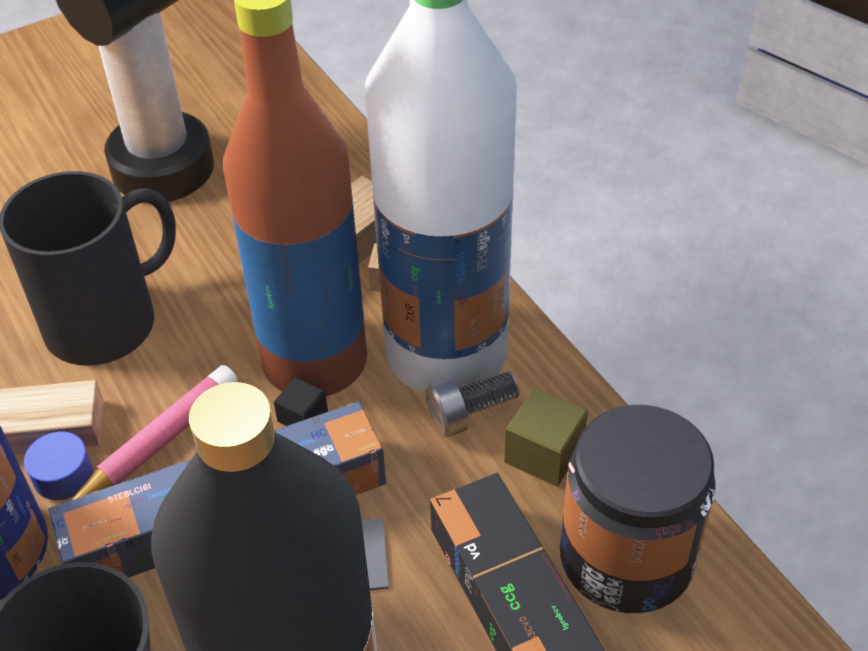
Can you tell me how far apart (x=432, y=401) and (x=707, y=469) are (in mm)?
208

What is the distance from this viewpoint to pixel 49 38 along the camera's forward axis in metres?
1.149

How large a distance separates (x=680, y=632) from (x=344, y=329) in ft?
0.945

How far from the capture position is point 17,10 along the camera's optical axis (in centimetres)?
256.3

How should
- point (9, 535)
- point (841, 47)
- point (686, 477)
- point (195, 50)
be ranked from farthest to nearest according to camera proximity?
1. point (841, 47)
2. point (195, 50)
3. point (9, 535)
4. point (686, 477)

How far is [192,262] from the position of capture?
94.9cm

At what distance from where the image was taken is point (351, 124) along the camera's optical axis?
1.056 m

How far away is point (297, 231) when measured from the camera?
739mm

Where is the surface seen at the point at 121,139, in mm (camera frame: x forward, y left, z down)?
(995, 253, -150)

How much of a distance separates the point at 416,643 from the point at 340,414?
155 mm

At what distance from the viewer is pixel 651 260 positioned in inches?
80.33

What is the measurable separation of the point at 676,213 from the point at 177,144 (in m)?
1.293

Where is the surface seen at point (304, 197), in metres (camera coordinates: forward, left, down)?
(0.721, 0.076, -0.075)

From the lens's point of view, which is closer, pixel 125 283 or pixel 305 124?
pixel 305 124

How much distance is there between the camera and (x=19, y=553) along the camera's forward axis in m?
0.741

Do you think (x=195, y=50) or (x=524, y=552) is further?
(x=195, y=50)

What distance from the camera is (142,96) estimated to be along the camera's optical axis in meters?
0.933
